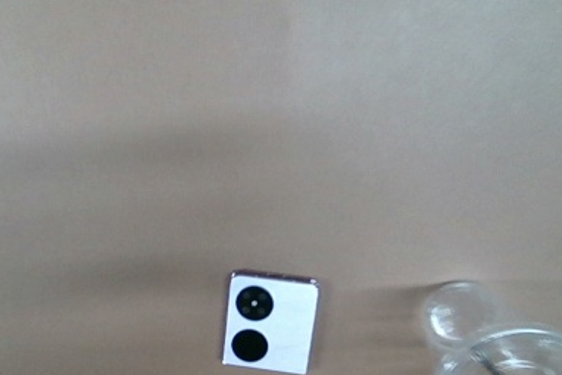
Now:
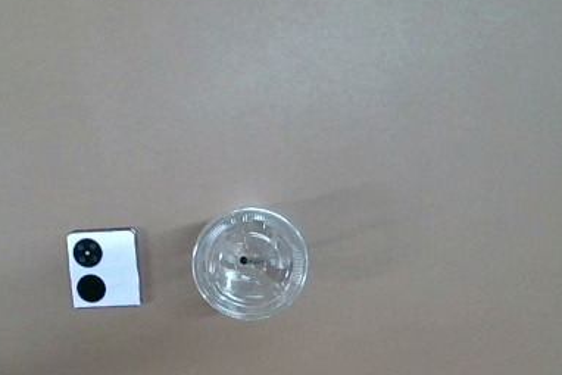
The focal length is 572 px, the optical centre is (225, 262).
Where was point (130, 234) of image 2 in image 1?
[313, 290]
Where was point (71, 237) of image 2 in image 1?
[237, 280]
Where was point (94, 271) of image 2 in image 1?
[258, 326]
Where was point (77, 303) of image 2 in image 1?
[227, 359]
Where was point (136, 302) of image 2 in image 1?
[301, 370]
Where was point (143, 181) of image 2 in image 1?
[341, 224]
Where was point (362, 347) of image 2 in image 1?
out of view
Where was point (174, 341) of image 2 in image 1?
out of view
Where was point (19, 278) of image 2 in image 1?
[159, 314]
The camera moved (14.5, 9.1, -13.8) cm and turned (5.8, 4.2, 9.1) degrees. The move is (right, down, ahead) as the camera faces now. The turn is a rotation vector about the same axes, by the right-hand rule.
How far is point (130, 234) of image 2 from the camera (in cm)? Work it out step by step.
Match in image 1: (313, 290)
Lens distortion: small
Without the rotation = (313, 290) rotated by (-5.8, -4.2, -9.1) degrees = (279, 337)
Shift in x = 279 − 130 = 149 px
Pixels from centre = 279 − 225 = 54 px
Depth = (focal length × move right − pixels from centre × move ahead) / shift = (572 × 14.5 − 54 × (-13.8)) / 149 = (8294 − (-745.2)) / 149 = 9039.2 / 149 = 60.7 cm
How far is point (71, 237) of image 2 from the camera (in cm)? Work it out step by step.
Match in image 1: (237, 280)
Lens distortion: small
Without the rotation = (237, 280) rotated by (-5.8, -4.2, -9.1) degrees = (202, 339)
Shift in x = 202 − 71 = 131 px
Pixels from centre = 202 − 225 = -23 px
Depth = (focal length × move right − pixels from centre × move ahead) / shift = (572 × 14.5 − (-23) × (-13.8)) / 131 = (8294 − 317.4) / 131 = 7976.6 / 131 = 60.9 cm
